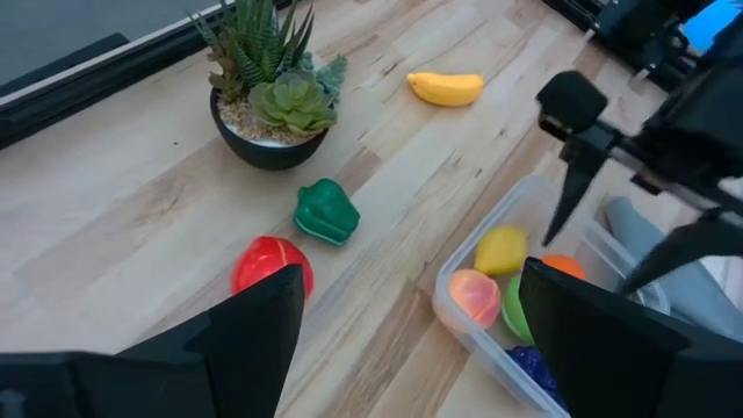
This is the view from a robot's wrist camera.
The red fruit seen at 272,253 must be brought in line with the gripper. Does it move left or right in the image?
right
Looking across the image horizontally, which side of the gripper fingers is the green pepper on?
left
Does forward motion of 20 centimetres put the gripper's fingertips on the far side of the point level with the red fruit seen at 272,253? Return a boolean.
true
